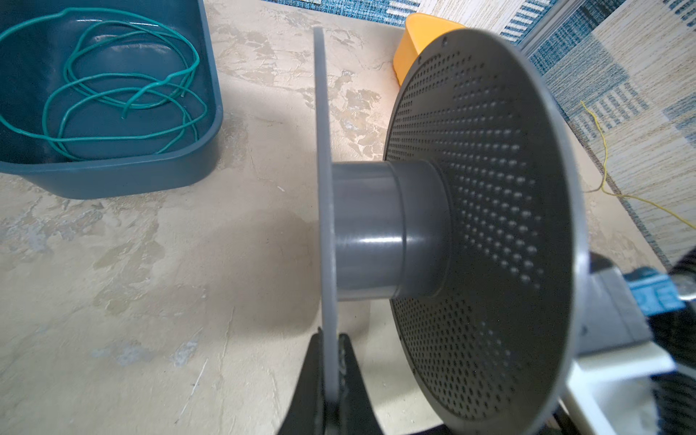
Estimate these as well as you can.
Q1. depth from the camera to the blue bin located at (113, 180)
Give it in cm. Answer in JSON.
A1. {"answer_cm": 18.7}

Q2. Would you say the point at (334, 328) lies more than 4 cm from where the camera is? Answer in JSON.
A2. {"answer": true}

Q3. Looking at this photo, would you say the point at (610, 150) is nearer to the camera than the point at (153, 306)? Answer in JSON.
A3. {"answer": false}

